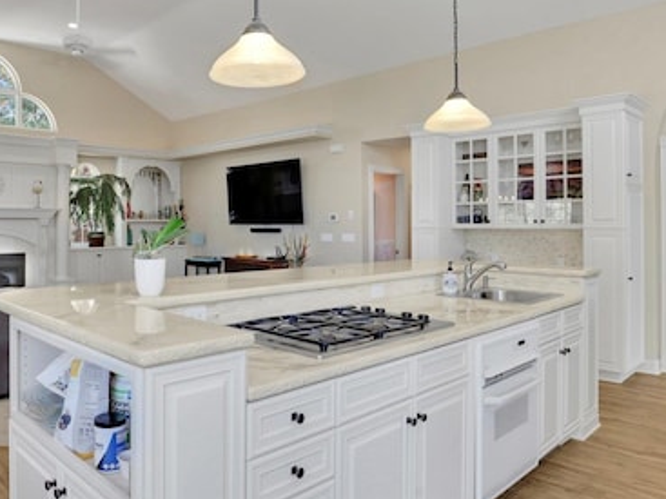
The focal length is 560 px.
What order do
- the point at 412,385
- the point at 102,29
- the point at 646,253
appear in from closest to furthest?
the point at 412,385 < the point at 646,253 < the point at 102,29

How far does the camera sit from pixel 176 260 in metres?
9.46

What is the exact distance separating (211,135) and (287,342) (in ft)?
24.6

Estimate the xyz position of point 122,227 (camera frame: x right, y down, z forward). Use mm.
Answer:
(-3568, -362, 9013)

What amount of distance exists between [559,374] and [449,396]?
4.17 ft

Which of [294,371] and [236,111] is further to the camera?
[236,111]

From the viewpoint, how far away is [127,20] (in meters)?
6.68

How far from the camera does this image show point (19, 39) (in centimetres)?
726

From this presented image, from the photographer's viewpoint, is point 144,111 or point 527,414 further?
point 144,111

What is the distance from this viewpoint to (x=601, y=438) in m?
3.84

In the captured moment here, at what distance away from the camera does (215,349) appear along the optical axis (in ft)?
4.47

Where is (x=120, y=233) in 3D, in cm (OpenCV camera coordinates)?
(-361, -27, 904)

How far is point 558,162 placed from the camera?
18.4ft

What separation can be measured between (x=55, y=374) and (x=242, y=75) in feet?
5.06

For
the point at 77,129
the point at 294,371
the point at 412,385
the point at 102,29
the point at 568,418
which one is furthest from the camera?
the point at 77,129

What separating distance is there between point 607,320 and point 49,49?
8018 mm

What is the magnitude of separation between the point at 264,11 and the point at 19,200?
441 centimetres

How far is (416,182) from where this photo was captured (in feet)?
20.7

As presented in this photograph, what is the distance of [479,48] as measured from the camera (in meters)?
6.13

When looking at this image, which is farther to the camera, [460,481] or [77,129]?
[77,129]

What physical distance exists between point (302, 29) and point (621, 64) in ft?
10.7

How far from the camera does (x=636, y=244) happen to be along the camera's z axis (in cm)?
535

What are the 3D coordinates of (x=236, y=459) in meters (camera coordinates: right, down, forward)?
(-0.26, 0.54, 1.46)
